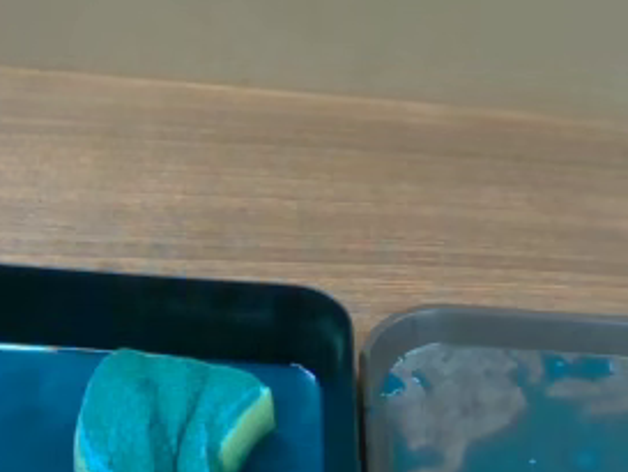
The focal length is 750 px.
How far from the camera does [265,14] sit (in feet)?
1.901

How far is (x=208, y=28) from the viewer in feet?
1.921

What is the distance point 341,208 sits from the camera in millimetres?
473

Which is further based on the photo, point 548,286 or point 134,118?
point 134,118

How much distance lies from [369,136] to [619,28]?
0.228 m

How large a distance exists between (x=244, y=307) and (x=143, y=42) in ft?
1.099

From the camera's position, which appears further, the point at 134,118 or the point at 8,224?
the point at 134,118

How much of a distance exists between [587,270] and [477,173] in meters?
0.117

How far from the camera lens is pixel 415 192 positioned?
1.634ft

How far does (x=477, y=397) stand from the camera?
0.344 m

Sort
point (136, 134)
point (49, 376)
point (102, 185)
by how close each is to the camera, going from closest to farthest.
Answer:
point (49, 376) < point (102, 185) < point (136, 134)

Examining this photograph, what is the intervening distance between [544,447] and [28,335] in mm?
231

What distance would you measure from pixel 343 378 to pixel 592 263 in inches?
8.01

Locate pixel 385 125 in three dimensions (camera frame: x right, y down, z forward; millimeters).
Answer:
(56, -87, 578)

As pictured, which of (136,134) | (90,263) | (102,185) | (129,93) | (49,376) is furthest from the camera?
(129,93)

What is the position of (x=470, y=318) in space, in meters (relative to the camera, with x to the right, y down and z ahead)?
(0.077, 0.040, 0.371)

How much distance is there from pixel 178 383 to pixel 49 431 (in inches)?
2.38

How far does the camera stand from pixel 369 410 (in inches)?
12.68

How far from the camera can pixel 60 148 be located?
501 millimetres

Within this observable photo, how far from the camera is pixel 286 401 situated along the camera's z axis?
331 millimetres

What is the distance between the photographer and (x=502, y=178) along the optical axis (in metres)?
0.525

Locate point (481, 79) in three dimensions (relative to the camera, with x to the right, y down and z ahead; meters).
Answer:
(0.140, -0.131, 0.612)

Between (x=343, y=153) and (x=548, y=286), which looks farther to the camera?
(x=343, y=153)
